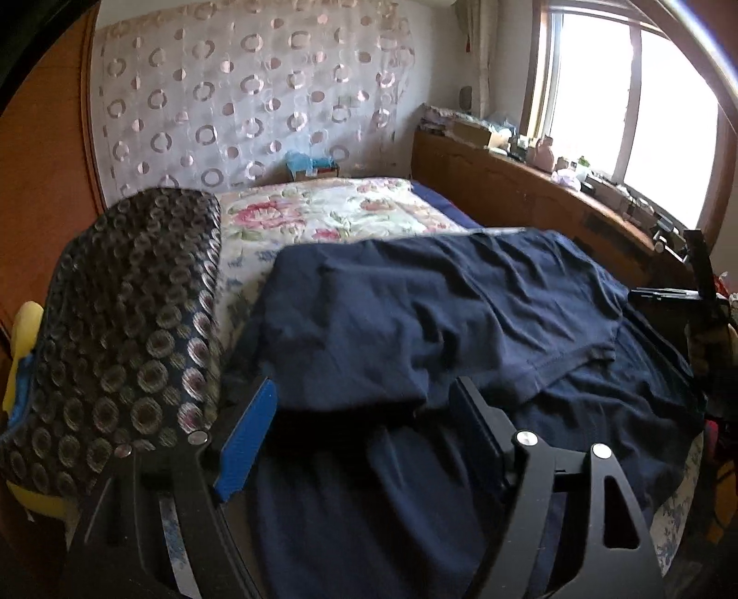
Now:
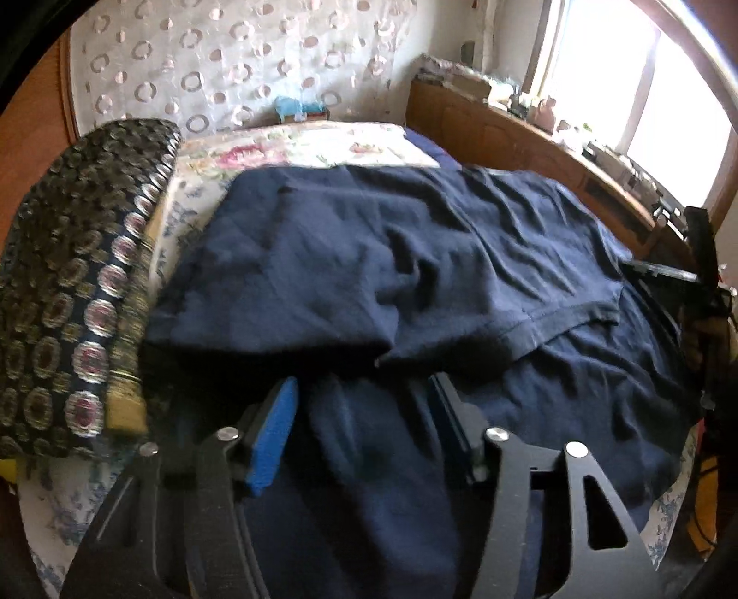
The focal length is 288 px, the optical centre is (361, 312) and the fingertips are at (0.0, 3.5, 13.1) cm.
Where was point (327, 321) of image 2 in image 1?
[378, 384]
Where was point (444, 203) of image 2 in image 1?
[459, 275]
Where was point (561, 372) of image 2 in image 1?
[562, 409]
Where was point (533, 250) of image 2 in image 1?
[536, 306]
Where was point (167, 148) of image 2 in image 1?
[213, 222]
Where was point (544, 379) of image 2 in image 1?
[547, 416]
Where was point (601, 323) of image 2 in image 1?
[598, 362]
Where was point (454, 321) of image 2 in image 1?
[472, 377]
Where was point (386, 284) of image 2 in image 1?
[418, 352]
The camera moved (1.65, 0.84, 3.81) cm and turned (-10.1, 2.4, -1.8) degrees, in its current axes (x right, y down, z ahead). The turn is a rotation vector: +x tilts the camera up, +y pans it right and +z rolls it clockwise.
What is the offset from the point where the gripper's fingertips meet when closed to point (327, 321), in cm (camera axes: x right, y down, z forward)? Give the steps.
Match in image 1: (378, 384)
Lens distortion: small
Without the rotation = (378, 384) rotated by (10.1, -2.4, 1.8) degrees = (364, 332)
Parallax in x = 364 − 327 = 37 px
Pixels from centre = 364 − 361 = 3 px
Depth = (focal length × move right − pixels from centre × move ahead) / parallax = (288 × 1.65 − 3 × 3.81) / 37 = (475.2 − 11.43) / 37 = 463.77 / 37 = 12.5 cm
Right of the camera = (x − centre x) × depth / focal length = (327 − 361) × 12.5 / 288 = -1.5 cm
Down from the camera = (y − centre y) × depth / focal length = (321 − 312) × 12.5 / 288 = 0.4 cm
From the fingertips = (right, down, depth) − fingertips = (-1.5, 0.4, 12.5) − (0.0, 3.5, 13.1) = (-1.5, -3.1, -0.6) cm
Between the fingers? no
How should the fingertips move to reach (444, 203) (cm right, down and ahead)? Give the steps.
Match in image 1: (459, 275)
Lens distortion: too large to triangulate
Estimated depth ≈ 19.4 cm
Right of the camera ≈ 6.1 cm
Down from the camera ≈ -8.0 cm
From the fingertips = (right, down, depth) − fingertips = (6.1, -8.0, 19.4) − (0.0, 3.5, 13.1) = (6.1, -11.5, 6.3) cm
Between the fingers? no
